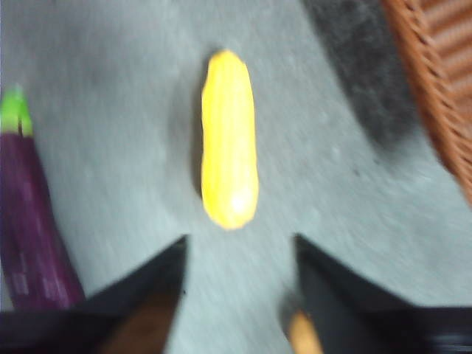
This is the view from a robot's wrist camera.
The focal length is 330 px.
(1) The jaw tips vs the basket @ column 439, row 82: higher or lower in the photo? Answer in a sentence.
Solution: The jaw tips are lower in the photo.
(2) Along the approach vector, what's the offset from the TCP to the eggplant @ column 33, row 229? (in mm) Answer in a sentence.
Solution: Depth-wise, along the approach, the eggplant @ column 33, row 229 lies in front of the fingers by 76 mm.
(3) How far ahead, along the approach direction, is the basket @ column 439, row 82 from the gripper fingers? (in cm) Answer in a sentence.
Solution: Measured along the approach axis, the fingertips are short of the basket @ column 439, row 82 by 14.9 cm.
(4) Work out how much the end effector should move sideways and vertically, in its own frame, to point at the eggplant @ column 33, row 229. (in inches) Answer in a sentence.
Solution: In the gripper's own frame, pointing the fingers straight at the eggplant @ column 33, row 229 calls for a shift of 5.3 in left and 1.4 in down.
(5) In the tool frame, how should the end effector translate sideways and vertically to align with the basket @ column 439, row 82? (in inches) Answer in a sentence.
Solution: To line the gripper up with the basket @ column 439, row 82 in its own frame, it should move 5.9 in right and 2.0 in up.
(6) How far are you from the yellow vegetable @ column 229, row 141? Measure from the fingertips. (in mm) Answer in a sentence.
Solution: The yellow vegetable @ column 229, row 141 is located 123 mm from the end effector's fingertips.
